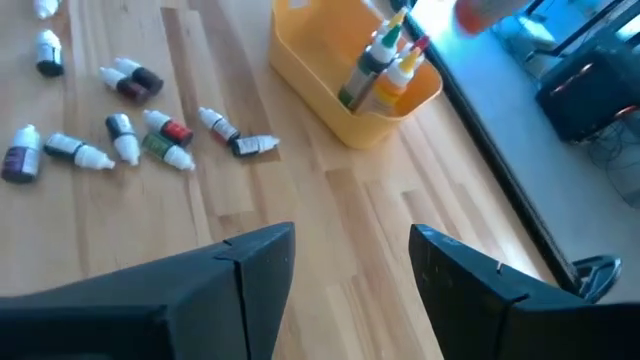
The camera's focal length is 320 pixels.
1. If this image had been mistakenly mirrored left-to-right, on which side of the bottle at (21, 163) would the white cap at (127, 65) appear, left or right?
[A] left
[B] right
[A] left
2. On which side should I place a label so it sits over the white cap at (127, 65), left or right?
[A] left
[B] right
[A] left
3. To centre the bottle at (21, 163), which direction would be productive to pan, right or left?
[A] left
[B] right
[A] left
